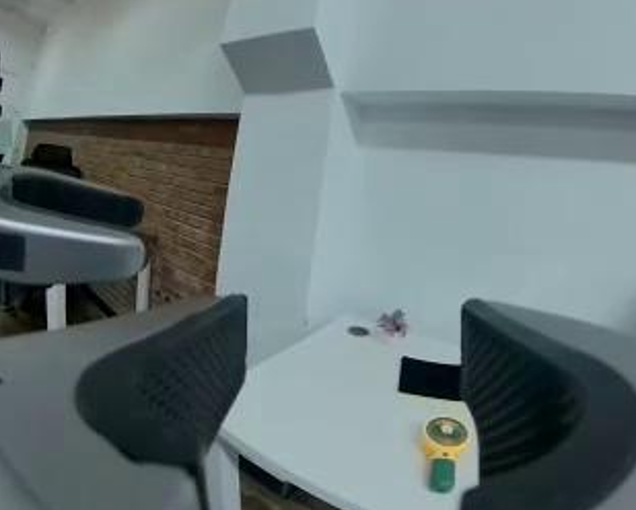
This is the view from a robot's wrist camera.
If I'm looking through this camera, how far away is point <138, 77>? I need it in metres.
about 1.609 m

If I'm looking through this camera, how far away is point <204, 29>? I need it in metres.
about 1.266 m

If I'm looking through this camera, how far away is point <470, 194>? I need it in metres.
about 0.855 m

